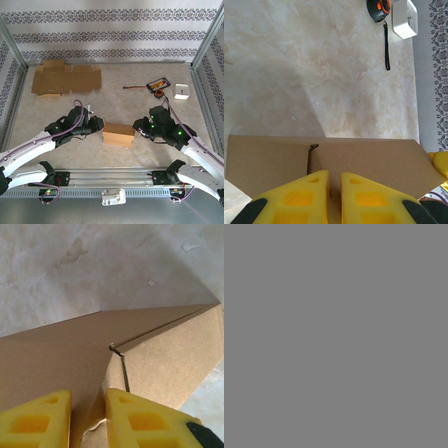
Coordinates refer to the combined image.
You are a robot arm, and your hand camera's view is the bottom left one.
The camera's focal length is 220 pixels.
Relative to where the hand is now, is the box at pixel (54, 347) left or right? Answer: Left
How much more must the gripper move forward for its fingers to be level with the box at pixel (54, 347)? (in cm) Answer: 4.1 cm
